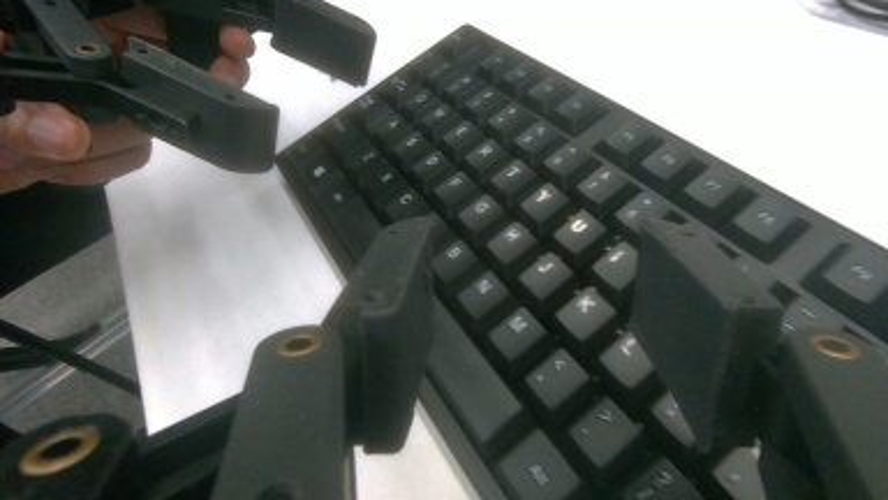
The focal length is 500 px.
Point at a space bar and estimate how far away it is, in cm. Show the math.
Location: (484, 406)
Edges: (442, 397), (486, 364)
Apparent span = √((486 − 442)² + (397 − 364)²) = 55 px
Actual span ≈ 1.6 cm
Depth = focal length × actual span ÷ apparent span = 500 × 1.6 ÷ 55 = 14.5 cm
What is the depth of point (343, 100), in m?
0.297
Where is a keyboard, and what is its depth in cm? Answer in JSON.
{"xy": [482, 144], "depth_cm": 20.8}
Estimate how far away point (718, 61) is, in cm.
23.3
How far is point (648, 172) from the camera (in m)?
0.175
